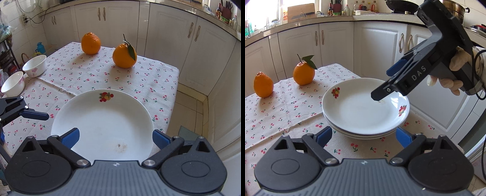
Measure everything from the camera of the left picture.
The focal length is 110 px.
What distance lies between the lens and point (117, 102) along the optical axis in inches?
9.43

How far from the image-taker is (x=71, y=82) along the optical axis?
322 millimetres

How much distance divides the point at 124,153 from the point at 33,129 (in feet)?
0.739

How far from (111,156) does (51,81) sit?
0.993 feet

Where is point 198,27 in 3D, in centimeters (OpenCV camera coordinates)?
(59.0, -53.6, 58.3)

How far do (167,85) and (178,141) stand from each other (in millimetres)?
277

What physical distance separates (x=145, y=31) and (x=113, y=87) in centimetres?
79.5

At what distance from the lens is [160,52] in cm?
91.7

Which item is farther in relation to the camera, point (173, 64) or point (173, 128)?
point (173, 64)

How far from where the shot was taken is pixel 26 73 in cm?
30.4

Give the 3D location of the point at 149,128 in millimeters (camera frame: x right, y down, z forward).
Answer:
(52, 53, 192)

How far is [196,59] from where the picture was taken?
765 mm

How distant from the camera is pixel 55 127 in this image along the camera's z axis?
0.567 feet

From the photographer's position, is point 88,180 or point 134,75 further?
point 134,75

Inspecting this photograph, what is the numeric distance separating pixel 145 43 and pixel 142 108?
0.896m

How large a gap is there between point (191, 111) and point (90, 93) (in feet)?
3.335

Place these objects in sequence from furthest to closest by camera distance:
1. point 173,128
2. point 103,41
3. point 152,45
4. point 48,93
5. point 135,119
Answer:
1. point 103,41
2. point 152,45
3. point 173,128
4. point 48,93
5. point 135,119

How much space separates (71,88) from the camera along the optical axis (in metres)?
0.305

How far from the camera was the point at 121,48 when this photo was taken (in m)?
0.322

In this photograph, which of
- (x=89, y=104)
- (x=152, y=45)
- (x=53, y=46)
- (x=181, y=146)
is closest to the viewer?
(x=181, y=146)

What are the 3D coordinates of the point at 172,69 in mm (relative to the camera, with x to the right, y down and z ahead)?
(198, -110, 388)

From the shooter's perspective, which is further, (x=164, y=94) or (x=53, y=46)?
(x=53, y=46)

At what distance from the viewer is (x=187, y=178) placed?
3.7cm
